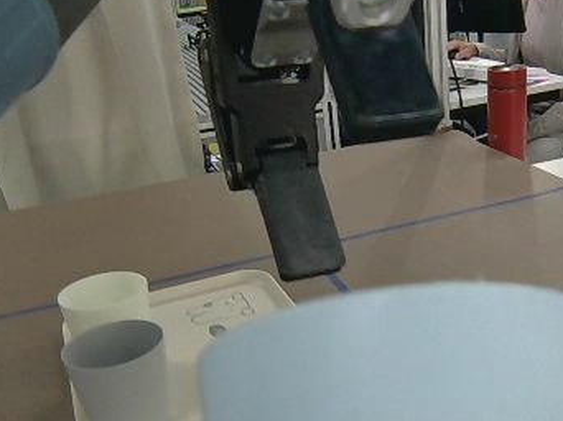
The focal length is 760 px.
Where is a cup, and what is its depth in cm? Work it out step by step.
Location: (122, 385)
Edges: (79, 400), (167, 371)
Size in the image = √((167 − 79)² + (400 − 371)²) = 93 px
True size ≈ 6.6 cm
Distance from the camera = focal length × true size ÷ size in the image = 760 × 6.6 ÷ 93 = 53.9 cm
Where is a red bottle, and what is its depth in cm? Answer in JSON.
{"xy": [506, 81], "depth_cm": 123.5}
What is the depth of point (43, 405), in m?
0.668
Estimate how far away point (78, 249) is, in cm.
100.2
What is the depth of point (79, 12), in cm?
28.0
